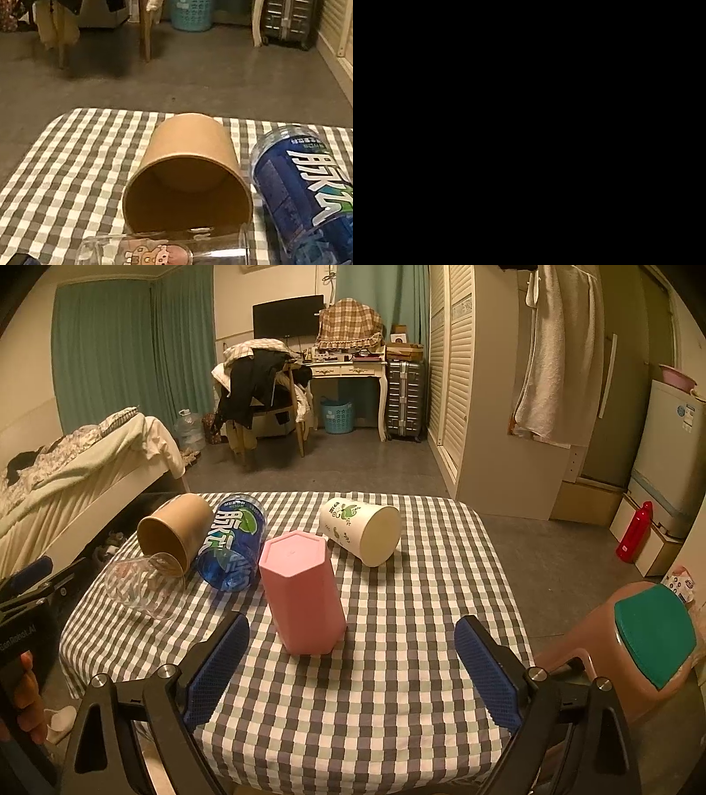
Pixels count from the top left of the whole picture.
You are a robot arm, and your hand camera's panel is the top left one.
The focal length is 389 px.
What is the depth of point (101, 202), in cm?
32.3
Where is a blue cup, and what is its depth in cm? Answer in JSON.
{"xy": [312, 200], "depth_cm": 24.6}
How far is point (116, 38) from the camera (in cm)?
236.8
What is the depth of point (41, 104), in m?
1.592
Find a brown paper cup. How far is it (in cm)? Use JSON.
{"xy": [189, 181], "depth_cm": 31.0}
